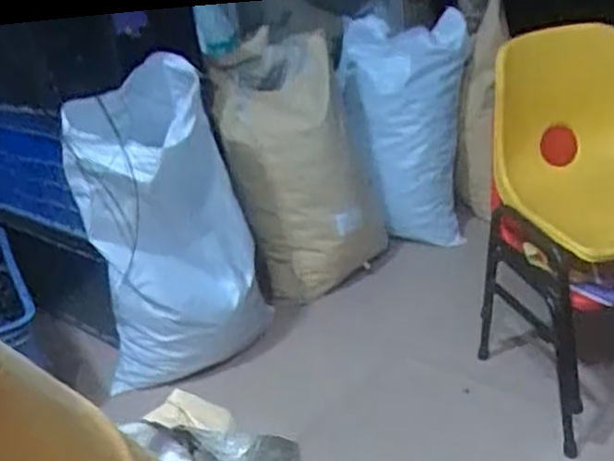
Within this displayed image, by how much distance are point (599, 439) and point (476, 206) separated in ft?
3.00

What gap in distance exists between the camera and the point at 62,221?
6.166 feet

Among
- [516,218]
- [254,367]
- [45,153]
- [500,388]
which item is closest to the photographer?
[516,218]

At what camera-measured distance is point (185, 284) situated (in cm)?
159.1

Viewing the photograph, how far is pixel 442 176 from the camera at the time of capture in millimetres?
2213

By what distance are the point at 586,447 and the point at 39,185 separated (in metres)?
1.45

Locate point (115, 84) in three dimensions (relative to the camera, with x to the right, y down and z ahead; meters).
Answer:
(-0.404, -0.310, 1.546)

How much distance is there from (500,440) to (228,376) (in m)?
0.60

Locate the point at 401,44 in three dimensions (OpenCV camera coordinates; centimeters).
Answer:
(30.2, -59.4, 228.6)

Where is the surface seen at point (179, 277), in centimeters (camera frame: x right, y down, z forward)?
(-27.8, 10.3, 159.3)

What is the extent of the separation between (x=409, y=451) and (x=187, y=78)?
98.3cm

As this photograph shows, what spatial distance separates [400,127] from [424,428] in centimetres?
105.2

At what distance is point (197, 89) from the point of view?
1.74 metres

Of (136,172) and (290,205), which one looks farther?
(290,205)

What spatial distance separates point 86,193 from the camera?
1.51 m

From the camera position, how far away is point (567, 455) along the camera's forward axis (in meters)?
1.33

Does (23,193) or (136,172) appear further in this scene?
(23,193)

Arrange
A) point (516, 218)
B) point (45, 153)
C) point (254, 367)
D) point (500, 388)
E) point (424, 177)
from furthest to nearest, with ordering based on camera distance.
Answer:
point (424, 177)
point (45, 153)
point (254, 367)
point (500, 388)
point (516, 218)

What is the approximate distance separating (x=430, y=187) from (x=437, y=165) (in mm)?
100

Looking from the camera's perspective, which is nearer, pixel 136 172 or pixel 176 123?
pixel 136 172

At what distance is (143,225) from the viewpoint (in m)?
1.58

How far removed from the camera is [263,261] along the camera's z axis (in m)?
1.95

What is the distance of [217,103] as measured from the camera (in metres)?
1.98
